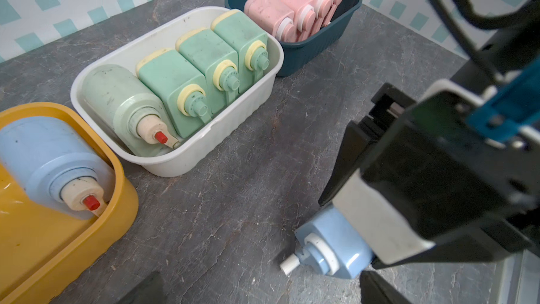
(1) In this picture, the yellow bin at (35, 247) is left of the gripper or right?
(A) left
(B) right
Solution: A
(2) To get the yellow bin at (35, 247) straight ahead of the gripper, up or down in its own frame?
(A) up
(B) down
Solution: B
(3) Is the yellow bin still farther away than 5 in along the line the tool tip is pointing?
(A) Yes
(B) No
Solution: B
